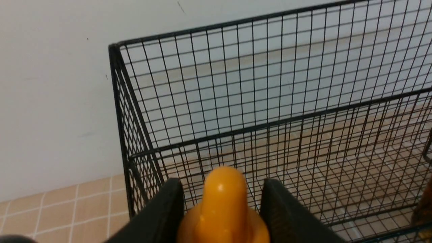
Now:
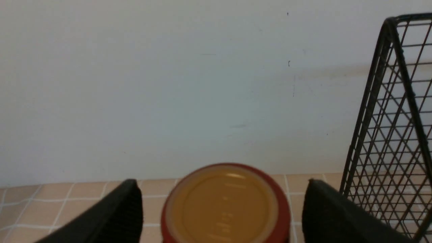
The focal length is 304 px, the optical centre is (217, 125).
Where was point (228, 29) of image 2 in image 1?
[44, 61]
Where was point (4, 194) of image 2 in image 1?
out of view
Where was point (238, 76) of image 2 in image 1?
[70, 97]
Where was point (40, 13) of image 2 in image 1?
out of view
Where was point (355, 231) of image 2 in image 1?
on the gripper
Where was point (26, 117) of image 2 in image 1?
out of view
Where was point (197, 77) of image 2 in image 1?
[32, 103]
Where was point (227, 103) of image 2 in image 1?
[70, 121]
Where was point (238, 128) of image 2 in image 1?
[88, 141]
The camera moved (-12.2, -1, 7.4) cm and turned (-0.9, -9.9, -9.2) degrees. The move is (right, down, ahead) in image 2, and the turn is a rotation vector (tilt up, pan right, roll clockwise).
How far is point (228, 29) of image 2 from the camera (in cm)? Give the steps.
Same point in image 1: (44, 61)
Lens distortion: small
Without the rotation = (44, 61) rotated by (0.9, 9.9, 9.2) degrees = (119, 40)
Disparity in x = 119 - 228 = -109 px
Pixels from centre = 119 - 217 = -98 px
Depth = (focal length · move right - pixels from centre · move ahead) / disparity = (304 · (-12.2) - (-98) · 7.4) / (-109) = (-3708.8 - (-725.2)) / (-109) = -2983.6 / (-109) = 27.4 cm
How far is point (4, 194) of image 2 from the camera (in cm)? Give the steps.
Same point in image 1: out of view, so can't triangulate
Depth ≈ 41.3 cm
